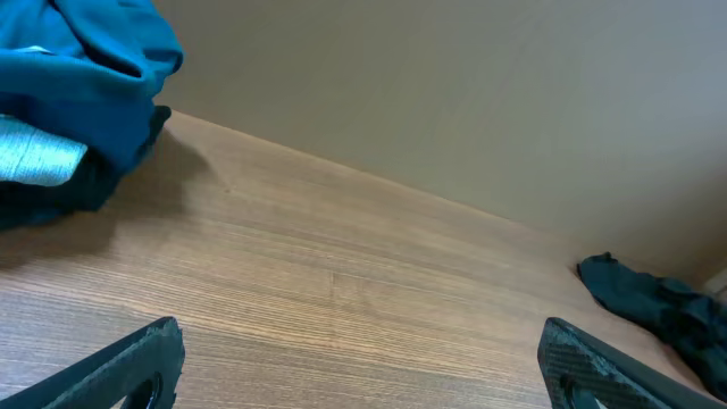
Does the cloth at x=41, y=157 appear on the left or right relative to the tool tip?
1. right
2. left
2.
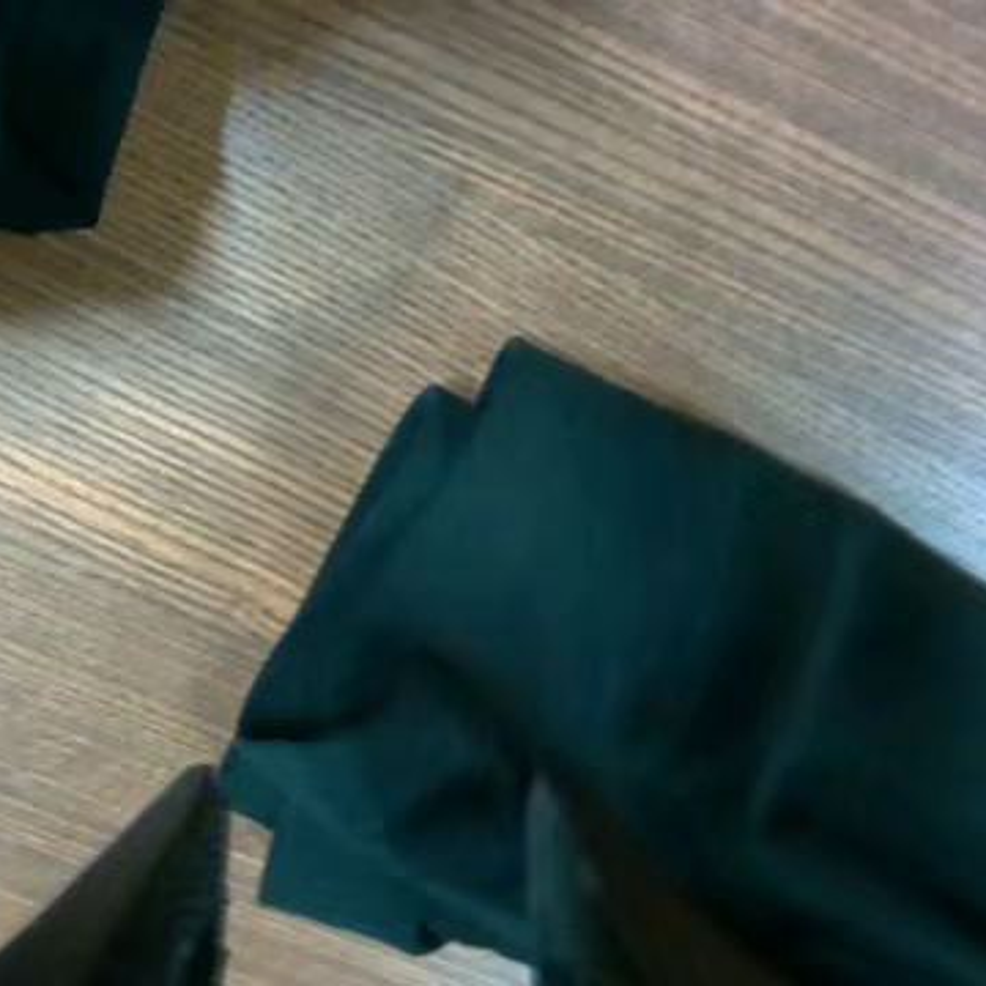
Does the black garment at x=617, y=617 appear on the left or right relative to the tool tip?
1. left
2. right
2.
